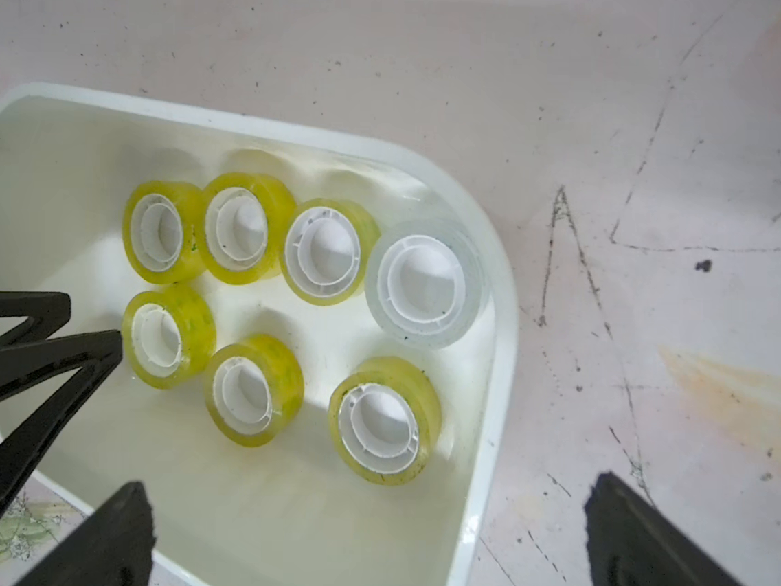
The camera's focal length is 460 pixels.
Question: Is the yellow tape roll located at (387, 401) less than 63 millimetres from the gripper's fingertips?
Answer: No

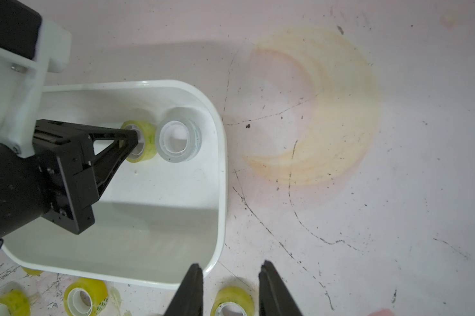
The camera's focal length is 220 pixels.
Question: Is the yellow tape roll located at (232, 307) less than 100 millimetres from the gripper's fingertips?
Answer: No

